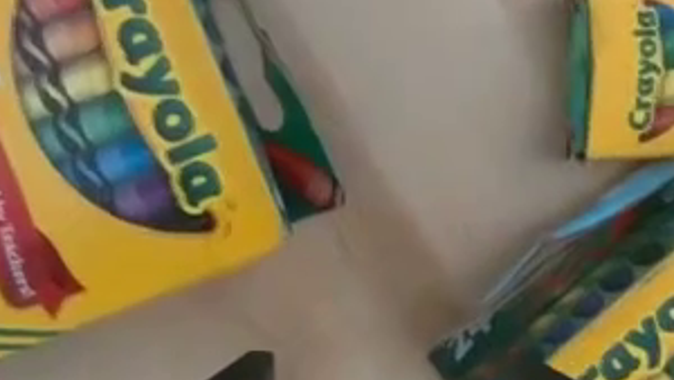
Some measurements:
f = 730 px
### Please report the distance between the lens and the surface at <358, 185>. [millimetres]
160 mm

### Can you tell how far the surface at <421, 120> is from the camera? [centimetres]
16.1 cm

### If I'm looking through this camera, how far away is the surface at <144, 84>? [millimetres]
130 mm

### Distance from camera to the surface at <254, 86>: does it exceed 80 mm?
yes

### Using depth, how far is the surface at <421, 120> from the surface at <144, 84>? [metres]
0.060 m

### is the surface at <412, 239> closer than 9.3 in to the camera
yes

